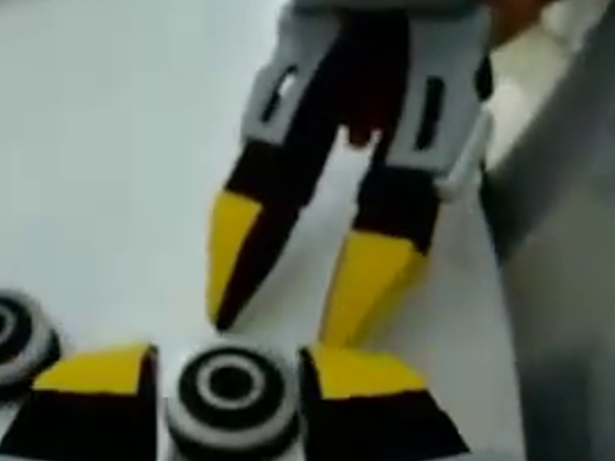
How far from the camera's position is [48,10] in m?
0.47

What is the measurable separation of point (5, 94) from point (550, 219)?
1.211ft

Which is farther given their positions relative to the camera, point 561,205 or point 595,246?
point 561,205

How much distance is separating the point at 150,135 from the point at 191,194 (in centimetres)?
6.6

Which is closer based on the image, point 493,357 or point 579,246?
point 493,357

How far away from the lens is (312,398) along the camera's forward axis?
9.7cm

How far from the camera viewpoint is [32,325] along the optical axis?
140mm

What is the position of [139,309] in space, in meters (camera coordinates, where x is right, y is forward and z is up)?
(-0.063, 0.179, -0.033)

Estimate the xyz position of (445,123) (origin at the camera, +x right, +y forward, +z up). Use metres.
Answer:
(0.045, 0.148, 0.032)

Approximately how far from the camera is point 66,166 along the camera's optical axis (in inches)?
9.46

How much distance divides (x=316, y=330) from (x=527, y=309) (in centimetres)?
11.8

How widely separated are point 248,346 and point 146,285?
0.06m

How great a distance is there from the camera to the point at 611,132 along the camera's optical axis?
215 mm

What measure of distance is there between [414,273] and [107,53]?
348 millimetres

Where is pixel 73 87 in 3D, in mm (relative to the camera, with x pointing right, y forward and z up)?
(-172, 316, 102)

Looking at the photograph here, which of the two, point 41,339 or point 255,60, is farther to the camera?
point 255,60

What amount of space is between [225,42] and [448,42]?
320 millimetres

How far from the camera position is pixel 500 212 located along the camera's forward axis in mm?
276

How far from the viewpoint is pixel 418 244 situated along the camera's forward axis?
0.475 ft

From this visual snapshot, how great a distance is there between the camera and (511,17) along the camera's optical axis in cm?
20.3

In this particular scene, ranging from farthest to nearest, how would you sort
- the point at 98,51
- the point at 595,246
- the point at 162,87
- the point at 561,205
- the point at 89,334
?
the point at 98,51 → the point at 162,87 → the point at 561,205 → the point at 595,246 → the point at 89,334

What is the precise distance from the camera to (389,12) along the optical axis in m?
0.17

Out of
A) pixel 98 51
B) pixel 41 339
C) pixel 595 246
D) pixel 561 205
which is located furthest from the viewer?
pixel 98 51
